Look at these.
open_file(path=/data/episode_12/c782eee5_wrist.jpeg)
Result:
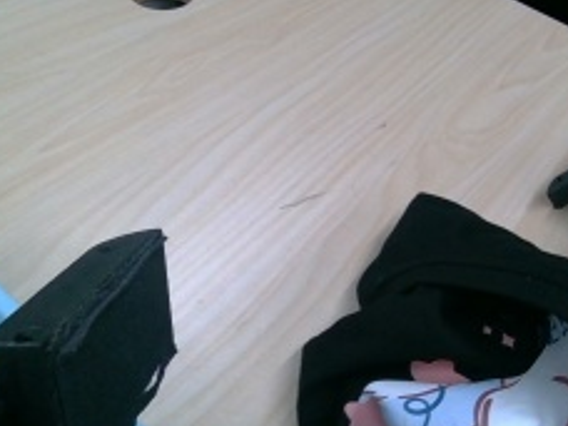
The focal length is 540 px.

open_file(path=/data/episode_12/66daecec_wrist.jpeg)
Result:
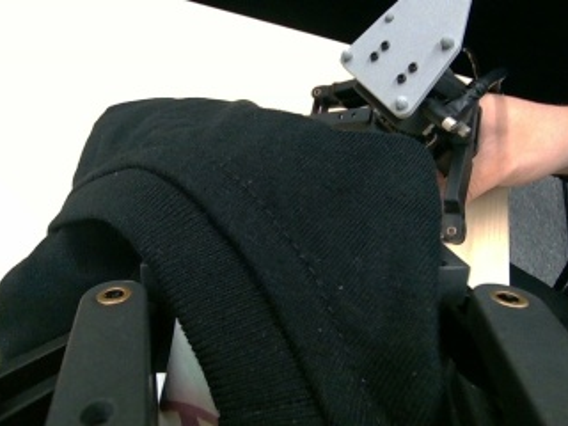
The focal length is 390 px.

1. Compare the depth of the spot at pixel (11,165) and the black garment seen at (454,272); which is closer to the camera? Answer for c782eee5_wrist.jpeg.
That would be the black garment seen at (454,272).
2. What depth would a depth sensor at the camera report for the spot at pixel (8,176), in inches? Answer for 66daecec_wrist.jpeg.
Estimated at 10.9 in.
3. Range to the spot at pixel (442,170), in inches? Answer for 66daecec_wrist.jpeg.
About 9.5 in.
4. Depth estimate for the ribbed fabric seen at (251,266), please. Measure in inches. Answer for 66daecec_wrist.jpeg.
The depth is 2.6 in.
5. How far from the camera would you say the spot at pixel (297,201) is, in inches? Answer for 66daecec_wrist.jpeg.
Roughly 2.9 in from the viewpoint.
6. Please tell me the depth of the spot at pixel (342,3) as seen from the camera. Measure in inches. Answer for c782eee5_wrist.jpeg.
Around 18.6 in.
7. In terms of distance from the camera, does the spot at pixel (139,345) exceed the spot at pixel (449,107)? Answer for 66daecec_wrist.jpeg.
No
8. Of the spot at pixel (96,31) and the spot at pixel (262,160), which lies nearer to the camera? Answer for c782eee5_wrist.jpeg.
The spot at pixel (262,160).
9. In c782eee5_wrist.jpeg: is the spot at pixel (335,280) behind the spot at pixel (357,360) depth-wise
Yes
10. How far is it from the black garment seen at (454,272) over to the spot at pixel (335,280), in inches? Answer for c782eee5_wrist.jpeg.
My estimate is 3.5 in.
